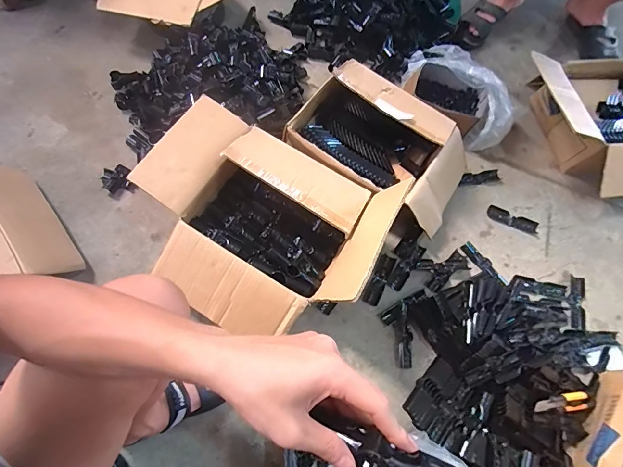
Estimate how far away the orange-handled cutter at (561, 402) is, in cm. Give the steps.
Opposite edges: (534, 407), (589, 400)
Actual size parallel to the image plane ≈ 10.9 cm
Size in the image = √((589 − 534)² + (407 − 400)²) = 55 px
Focal length ≈ 370 px
Distance from the camera = focal length × actual size / size in the image = 370 × 10.9 / 55 = 73.3 cm
